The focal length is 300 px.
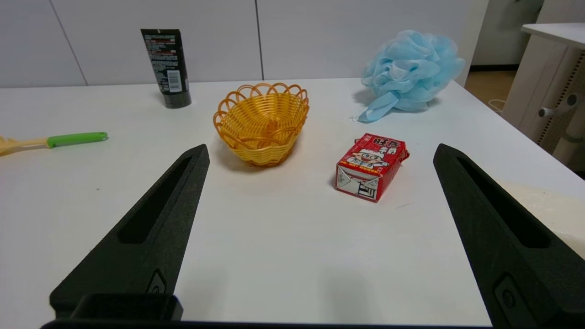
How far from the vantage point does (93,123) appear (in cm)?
50.7

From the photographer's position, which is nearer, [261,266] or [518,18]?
[261,266]

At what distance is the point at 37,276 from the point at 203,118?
0.313m

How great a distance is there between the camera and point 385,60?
1.478 ft

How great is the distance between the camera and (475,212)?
0.289 ft

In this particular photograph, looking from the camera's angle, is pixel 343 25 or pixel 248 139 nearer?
pixel 248 139

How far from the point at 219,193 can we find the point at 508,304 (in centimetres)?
28.7

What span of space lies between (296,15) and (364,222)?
45.8cm

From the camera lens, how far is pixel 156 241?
0.074 meters

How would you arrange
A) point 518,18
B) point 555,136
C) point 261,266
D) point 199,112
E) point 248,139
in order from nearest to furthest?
point 261,266
point 248,139
point 199,112
point 555,136
point 518,18

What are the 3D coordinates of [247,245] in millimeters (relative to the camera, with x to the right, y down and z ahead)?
(-42, 70, 263)

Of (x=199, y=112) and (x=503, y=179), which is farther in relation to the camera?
(x=199, y=112)

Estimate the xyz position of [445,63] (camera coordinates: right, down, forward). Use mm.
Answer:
(224, -154, 439)

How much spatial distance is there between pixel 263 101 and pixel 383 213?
23.8 centimetres

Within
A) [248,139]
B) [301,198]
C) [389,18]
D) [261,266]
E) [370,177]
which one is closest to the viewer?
[261,266]

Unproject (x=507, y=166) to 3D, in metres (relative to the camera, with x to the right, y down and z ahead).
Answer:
(0.252, 0.000, 0.350)

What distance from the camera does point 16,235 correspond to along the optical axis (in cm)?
28.5

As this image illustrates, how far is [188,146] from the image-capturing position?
41.8cm

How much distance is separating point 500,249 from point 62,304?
10.2 cm

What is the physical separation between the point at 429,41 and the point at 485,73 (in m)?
3.141

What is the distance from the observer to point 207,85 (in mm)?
638

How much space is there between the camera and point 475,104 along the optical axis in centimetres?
50.0

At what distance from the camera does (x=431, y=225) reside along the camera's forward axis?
0.273 m
